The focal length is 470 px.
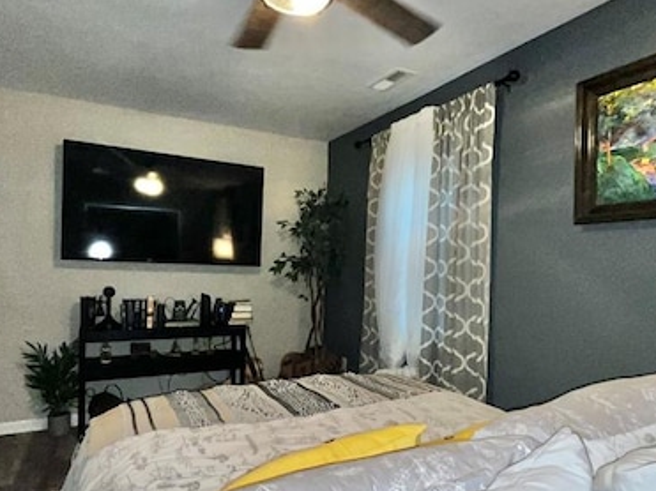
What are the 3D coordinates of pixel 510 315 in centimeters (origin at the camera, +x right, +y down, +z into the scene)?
(103, 40, 260)

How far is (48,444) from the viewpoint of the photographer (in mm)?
3213

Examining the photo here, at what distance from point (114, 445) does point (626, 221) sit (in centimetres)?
222

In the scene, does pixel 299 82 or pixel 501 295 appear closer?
pixel 501 295

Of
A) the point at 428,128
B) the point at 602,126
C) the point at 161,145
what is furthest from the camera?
the point at 161,145

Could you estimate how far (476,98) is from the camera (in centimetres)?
281

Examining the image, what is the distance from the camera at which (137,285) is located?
3.83 metres

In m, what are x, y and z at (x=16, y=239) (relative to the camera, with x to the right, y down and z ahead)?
(-2.24, -0.03, 3.48)

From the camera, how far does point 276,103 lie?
3.59 m

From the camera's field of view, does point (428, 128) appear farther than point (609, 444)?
Yes

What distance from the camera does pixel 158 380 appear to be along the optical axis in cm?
385

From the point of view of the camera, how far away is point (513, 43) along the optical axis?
2.61 metres

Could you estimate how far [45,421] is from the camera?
3.49m

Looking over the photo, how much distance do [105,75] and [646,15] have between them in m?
3.01

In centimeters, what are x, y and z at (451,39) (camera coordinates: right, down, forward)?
(67, -109, 259)

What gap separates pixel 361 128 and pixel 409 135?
87 cm

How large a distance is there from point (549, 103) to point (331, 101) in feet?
5.16

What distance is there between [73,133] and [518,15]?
313cm

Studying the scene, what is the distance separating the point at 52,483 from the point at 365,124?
3.33 metres

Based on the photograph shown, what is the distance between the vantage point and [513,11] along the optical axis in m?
2.30

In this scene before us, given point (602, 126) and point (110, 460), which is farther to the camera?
point (602, 126)

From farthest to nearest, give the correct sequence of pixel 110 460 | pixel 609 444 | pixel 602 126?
pixel 602 126 → pixel 110 460 → pixel 609 444

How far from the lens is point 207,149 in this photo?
409 cm
